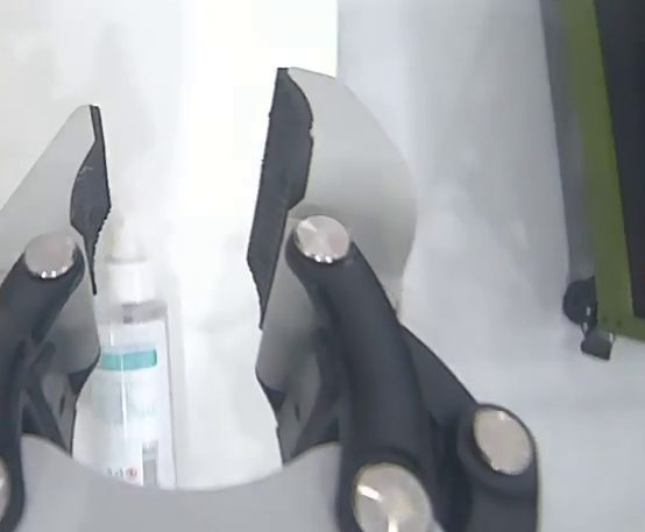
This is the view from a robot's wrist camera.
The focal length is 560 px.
the depth at the small white spray bottle located at (127, 340) (meters)? Answer: 0.297
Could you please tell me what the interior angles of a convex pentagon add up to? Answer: The interior angles of a convex pentagon add up to 540 degrees.
What's the z-distance of point (508, 188) from the camera (meters)? Answer: 0.994
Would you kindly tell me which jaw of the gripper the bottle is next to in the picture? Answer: The bottle is next to the left jaw.
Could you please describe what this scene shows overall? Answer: A black and grey gripper with its jaws open reaches over a pale, whitish surface. A clear bottle with a white top and a teal-banded label is partly hidden behind the left jaw. On the right, a dark object with a green border is partly in view.
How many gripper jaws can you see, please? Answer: Two jaws
